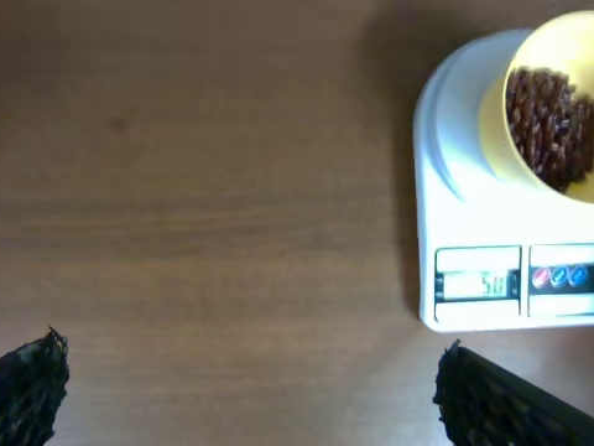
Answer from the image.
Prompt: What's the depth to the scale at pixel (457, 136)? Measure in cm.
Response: 29.5 centimeters

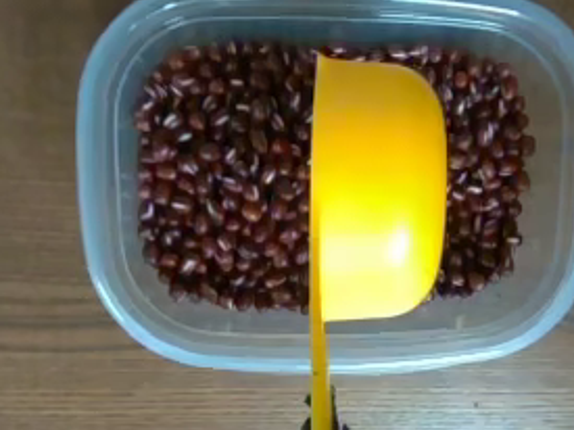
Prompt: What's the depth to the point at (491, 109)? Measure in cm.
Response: 23.7 centimeters

